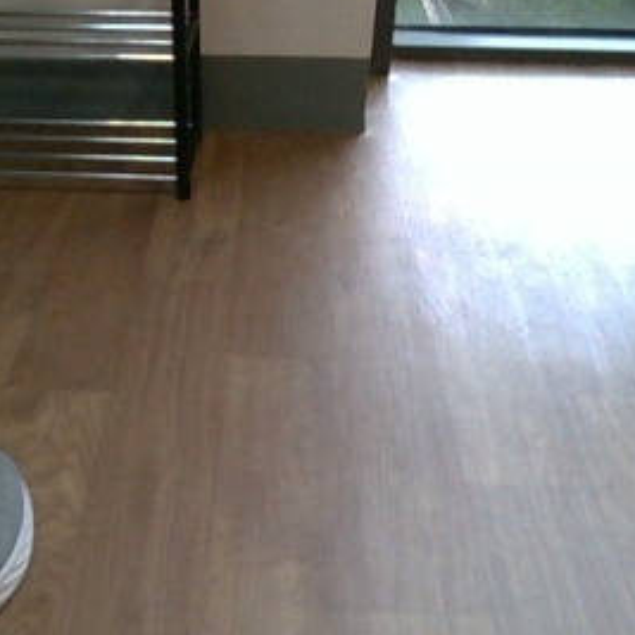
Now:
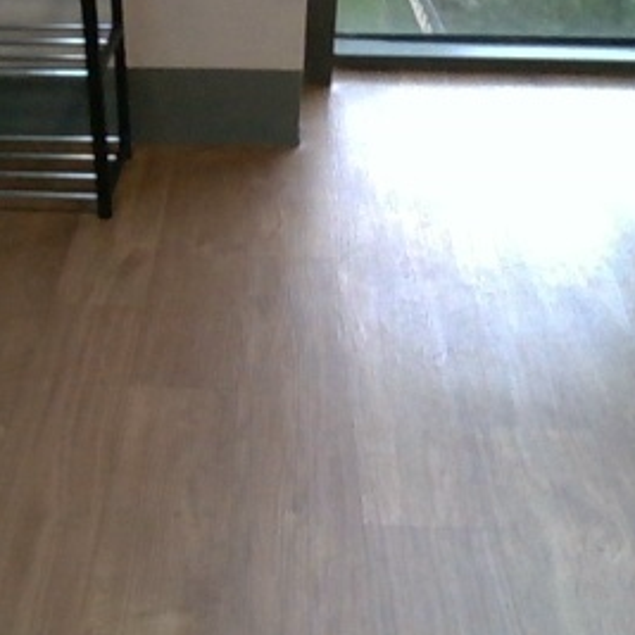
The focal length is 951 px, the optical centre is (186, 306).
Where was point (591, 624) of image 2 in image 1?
out of view
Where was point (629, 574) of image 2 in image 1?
out of view
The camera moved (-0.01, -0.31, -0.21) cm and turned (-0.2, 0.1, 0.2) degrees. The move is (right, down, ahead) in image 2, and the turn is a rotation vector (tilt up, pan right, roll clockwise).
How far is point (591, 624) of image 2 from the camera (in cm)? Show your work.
Same point in image 1: out of view, so can't triangulate
Depth ≈ 67.9 cm
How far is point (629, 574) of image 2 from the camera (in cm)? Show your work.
Same point in image 1: out of view, so can't triangulate
Depth ≈ 71.6 cm
